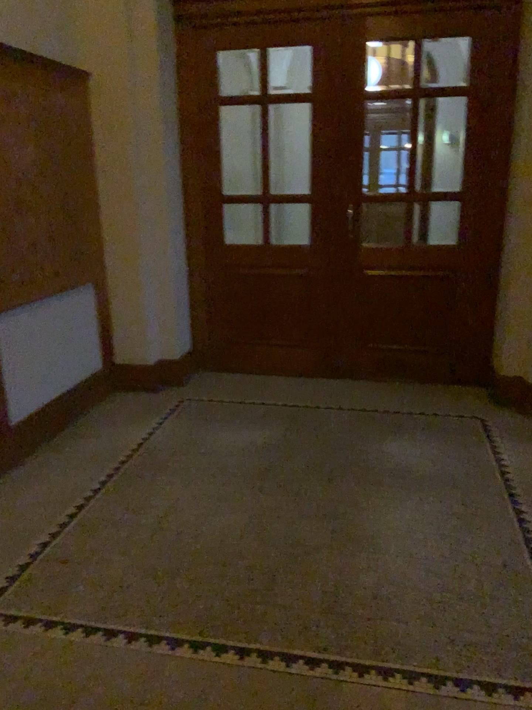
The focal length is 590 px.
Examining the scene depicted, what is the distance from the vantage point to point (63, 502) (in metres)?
2.96

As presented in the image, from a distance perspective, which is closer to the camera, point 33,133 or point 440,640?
point 440,640

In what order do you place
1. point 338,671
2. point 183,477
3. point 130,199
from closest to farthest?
point 338,671
point 183,477
point 130,199

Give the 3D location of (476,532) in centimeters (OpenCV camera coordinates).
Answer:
(95, 83, 267)

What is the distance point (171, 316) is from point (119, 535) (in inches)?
87.6

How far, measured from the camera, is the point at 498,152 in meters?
4.11

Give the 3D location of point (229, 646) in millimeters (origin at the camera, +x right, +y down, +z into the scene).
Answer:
(-119, 1021, 2025)

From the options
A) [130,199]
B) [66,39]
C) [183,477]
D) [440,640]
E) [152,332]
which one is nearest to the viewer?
[440,640]

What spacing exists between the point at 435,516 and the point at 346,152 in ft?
8.87

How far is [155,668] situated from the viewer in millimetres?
1945

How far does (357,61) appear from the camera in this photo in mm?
4164

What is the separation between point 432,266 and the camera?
445 cm

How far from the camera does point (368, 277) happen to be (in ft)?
15.0

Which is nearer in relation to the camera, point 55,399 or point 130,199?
point 55,399

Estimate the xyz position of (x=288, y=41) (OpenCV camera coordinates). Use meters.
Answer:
(0.17, -2.18, 4.23)

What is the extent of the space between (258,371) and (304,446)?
1407 millimetres

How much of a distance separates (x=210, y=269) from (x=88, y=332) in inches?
45.3

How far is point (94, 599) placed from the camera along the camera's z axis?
7.45 feet

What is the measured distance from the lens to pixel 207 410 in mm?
4133

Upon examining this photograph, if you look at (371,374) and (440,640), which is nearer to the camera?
(440,640)

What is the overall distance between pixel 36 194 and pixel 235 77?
6.05 ft

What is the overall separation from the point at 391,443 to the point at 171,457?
1313 millimetres

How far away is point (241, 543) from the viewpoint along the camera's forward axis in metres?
2.61
